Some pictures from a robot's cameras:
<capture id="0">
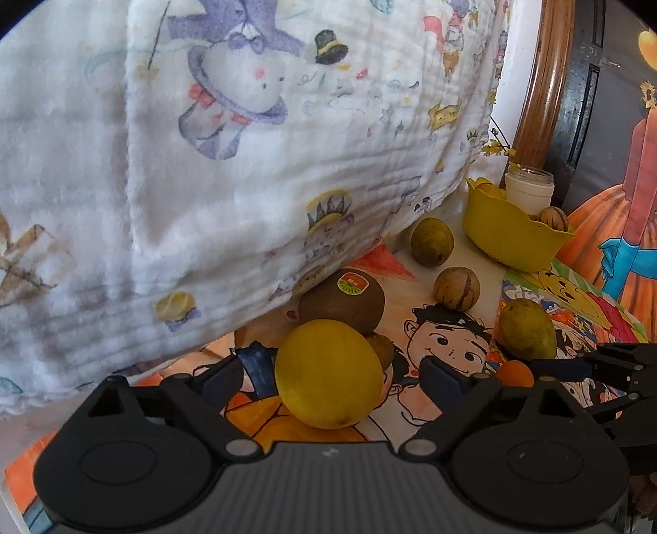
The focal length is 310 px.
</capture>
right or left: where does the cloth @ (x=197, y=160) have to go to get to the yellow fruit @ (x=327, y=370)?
right
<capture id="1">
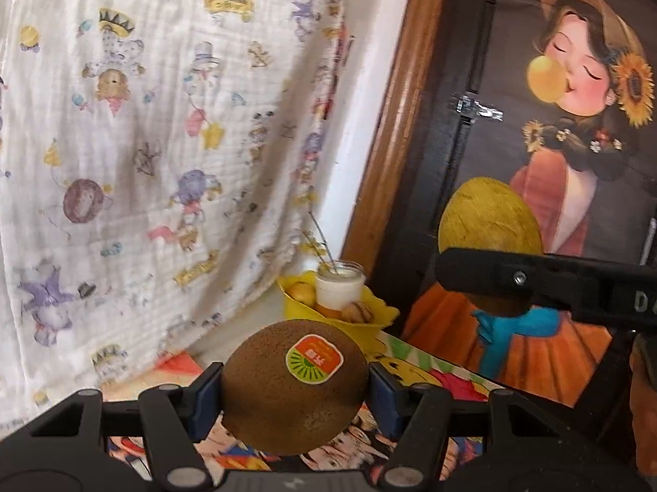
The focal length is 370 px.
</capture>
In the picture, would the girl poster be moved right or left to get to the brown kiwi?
left
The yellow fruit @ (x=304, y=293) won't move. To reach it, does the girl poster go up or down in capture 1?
down
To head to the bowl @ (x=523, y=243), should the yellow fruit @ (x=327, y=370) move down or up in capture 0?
up
